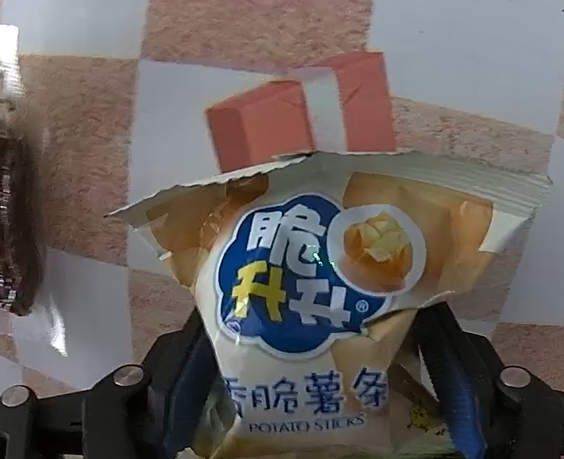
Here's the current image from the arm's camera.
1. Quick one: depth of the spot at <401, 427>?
around 8.5 cm
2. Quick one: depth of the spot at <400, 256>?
around 7.6 cm
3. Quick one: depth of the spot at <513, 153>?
around 11.0 cm
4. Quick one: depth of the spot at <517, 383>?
around 6.9 cm
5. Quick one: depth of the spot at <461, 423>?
around 7.2 cm
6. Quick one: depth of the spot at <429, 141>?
around 11.1 cm
